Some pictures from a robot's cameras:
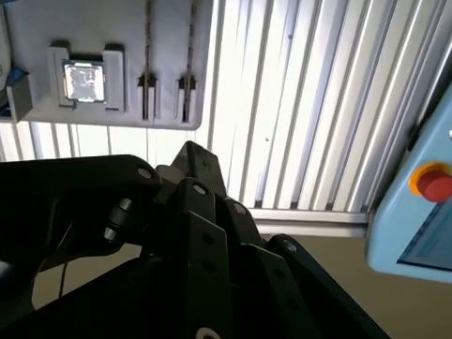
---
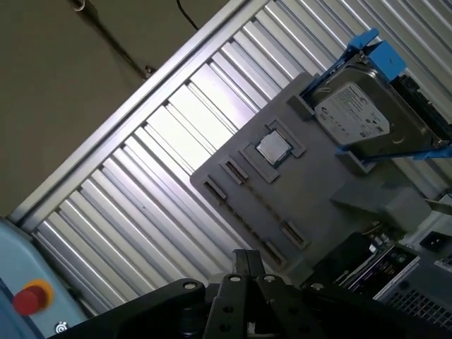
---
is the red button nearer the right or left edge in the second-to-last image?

right

